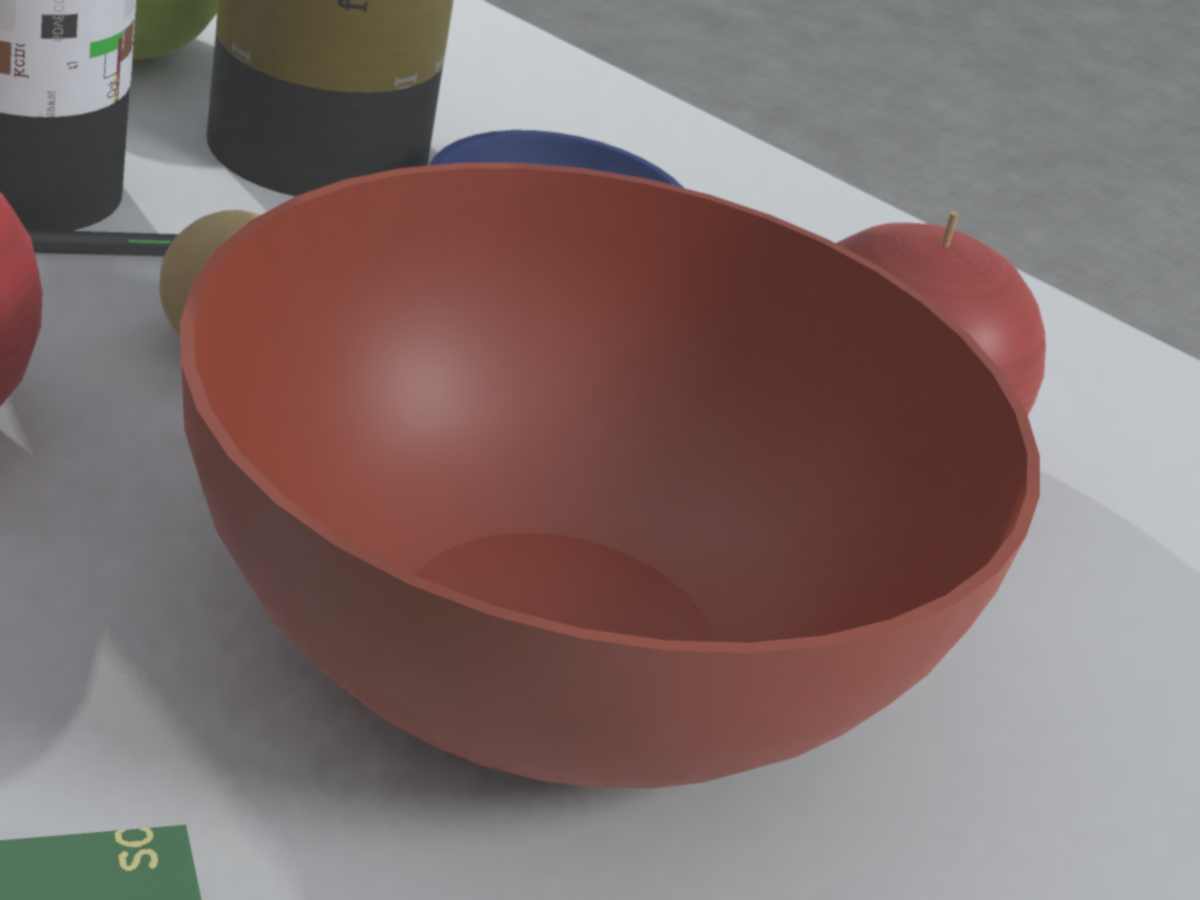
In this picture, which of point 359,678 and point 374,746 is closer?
point 359,678

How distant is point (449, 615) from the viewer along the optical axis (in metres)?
0.414

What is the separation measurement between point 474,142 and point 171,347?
5.80 inches

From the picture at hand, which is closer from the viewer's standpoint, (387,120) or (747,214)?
(747,214)

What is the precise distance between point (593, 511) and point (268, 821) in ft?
0.471

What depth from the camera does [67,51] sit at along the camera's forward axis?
0.622 m

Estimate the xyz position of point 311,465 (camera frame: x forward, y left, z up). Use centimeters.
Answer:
(54.0, 7.3, -0.4)

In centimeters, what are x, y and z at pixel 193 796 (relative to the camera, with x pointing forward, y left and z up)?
(47.1, 9.0, -7.6)

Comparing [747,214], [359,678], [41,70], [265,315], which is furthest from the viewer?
[41,70]

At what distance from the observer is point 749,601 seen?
55.4 centimetres

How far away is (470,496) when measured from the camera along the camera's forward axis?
0.569m

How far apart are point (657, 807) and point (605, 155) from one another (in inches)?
11.68

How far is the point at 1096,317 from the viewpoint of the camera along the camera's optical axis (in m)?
0.737

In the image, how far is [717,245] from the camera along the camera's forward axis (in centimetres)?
57.6

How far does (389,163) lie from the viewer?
2.317 feet

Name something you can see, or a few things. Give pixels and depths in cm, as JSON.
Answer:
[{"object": "bowl", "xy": [597, 466], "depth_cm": 58.2}]

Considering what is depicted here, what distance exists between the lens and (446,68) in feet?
2.644

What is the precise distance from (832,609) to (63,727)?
190 millimetres
